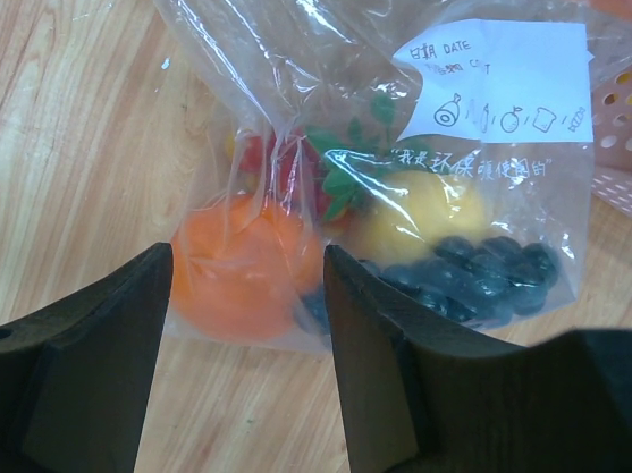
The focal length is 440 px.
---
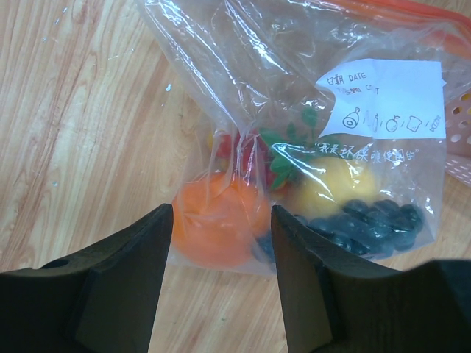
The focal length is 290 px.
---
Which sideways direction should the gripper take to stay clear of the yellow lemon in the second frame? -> left
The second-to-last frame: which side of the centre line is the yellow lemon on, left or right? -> right
